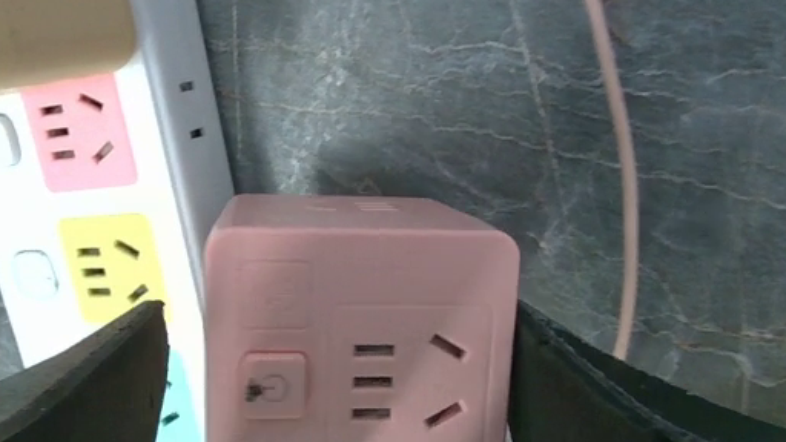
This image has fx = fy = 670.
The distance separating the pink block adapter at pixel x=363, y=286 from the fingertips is 0.031 m.
